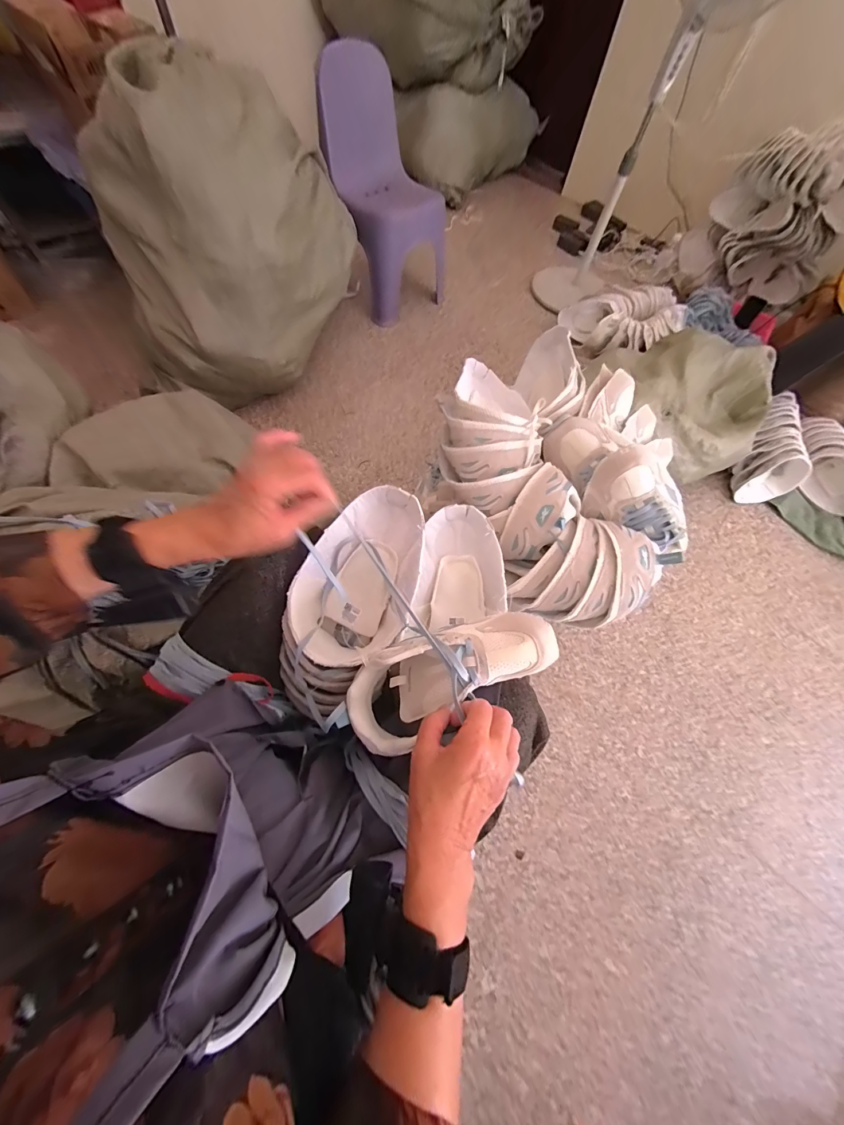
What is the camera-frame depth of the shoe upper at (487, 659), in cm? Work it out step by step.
Edge pixels: (353, 731), (539, 616)
Physical size across the line of sight ≈ 23.5 cm
Size in the image = √((539 - 353)² + (731 - 616)²) = 219 px
Focal length ≈ 360 px
Distance from the camera = focal length × physical size / size in the image = 360 × 23.5 / 219 = 38.6 cm
